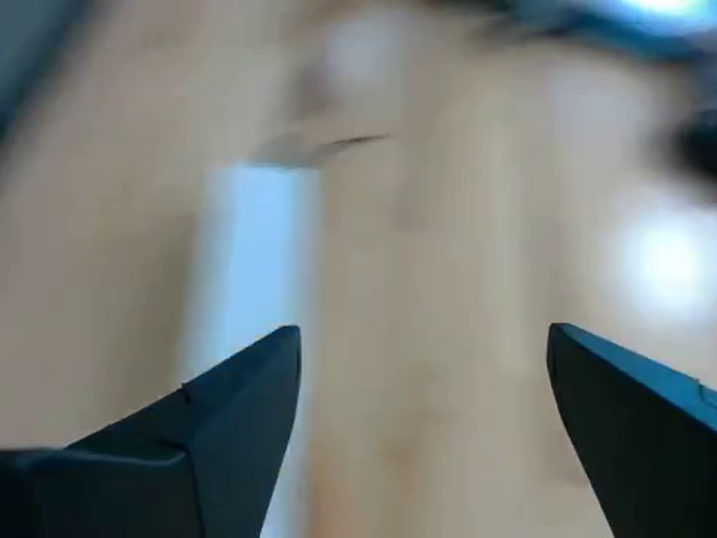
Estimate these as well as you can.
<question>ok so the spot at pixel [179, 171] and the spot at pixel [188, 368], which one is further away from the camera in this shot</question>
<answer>The spot at pixel [179, 171].</answer>
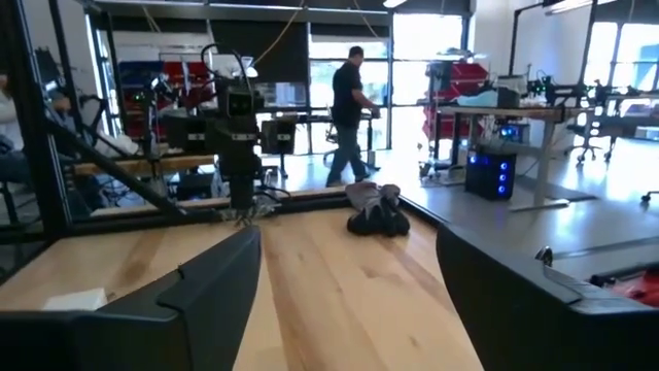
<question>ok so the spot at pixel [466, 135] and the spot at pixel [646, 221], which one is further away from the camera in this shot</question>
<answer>The spot at pixel [466, 135].</answer>
